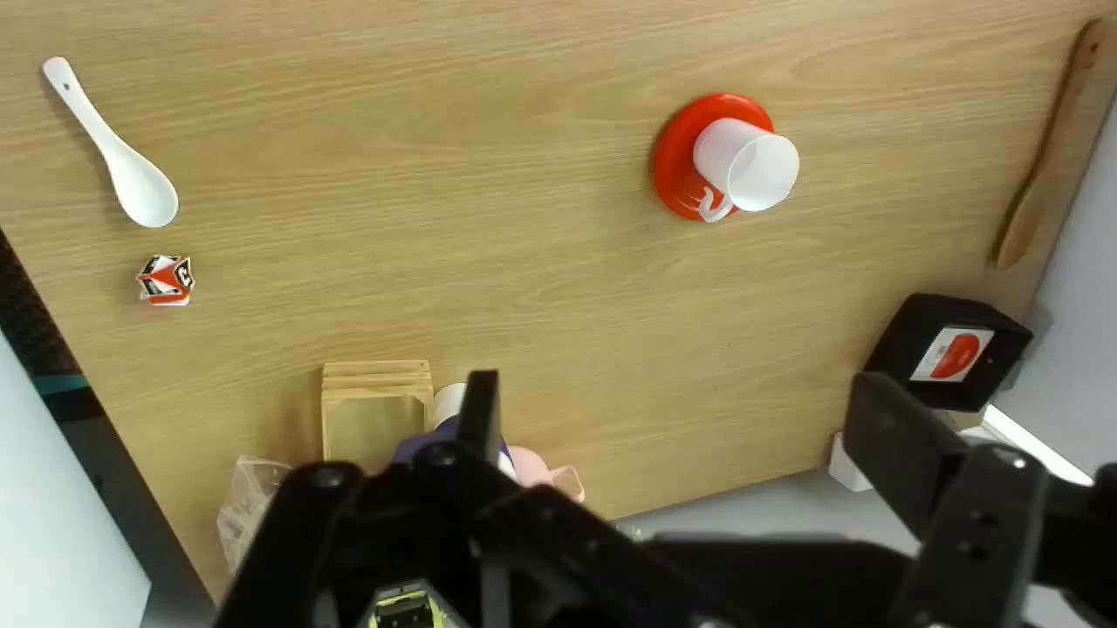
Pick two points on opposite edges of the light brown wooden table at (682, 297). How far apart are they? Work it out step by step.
Actual size: about 120.1 cm
Endpoints: (43, 297), (1031, 297)
Apparent size = 1031 - 43 = 988 px
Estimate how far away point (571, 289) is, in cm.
72.3
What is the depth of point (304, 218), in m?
0.61
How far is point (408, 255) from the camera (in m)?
0.65
